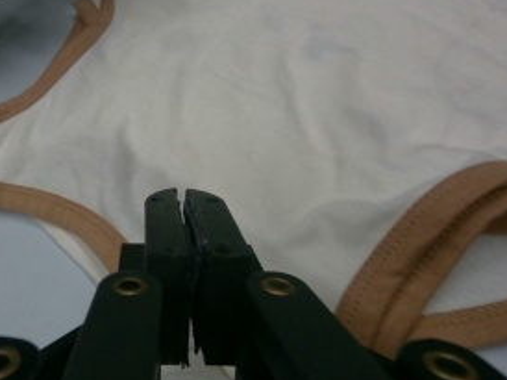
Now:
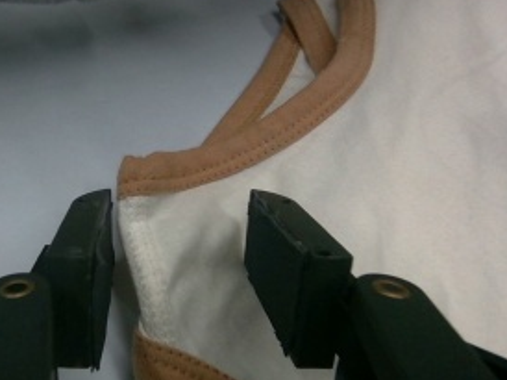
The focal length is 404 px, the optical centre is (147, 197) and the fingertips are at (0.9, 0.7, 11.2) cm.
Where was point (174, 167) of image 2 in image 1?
out of view
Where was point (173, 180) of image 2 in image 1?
out of view
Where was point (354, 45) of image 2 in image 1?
[105, 14]
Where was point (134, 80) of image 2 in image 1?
out of view
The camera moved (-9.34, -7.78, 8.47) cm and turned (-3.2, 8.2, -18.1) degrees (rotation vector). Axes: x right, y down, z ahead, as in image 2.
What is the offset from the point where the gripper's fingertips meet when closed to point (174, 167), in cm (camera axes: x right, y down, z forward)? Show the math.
Same point in image 1: out of view, so can't triangulate
Depth by eye: about 11.1 cm
Right of the camera = (x - centre x) * depth / focal length = (174 - 147) * 11.1 / 404 = 0.7 cm
Down from the camera = (y - centre y) * depth / focal length = (167 - 197) * 11.1 / 404 = -0.8 cm
From the fingertips = (right, down, depth) - fingertips = (0.7, -0.8, 11.1) - (0.9, 0.7, 11.2) = (-0.2, -1.5, -0.1) cm
If I closed now, would that point be between the fingertips? maybe
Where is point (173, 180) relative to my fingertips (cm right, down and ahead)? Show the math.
Same point in image 1: out of view, so can't triangulate
Depth by eye: about 11.0 cm
Right of the camera = (x - centre x) * depth / focal length = (173 - 147) * 11.0 / 404 = 0.7 cm
Down from the camera = (y - centre y) * depth / focal length = (180 - 197) * 11.0 / 404 = -0.5 cm
From the fingertips = (right, down, depth) - fingertips = (0.7, -0.5, 11.0) - (0.9, 0.7, 11.2) = (-0.2, -1.2, -0.2) cm
If I closed now, would that point be between the fingertips? maybe
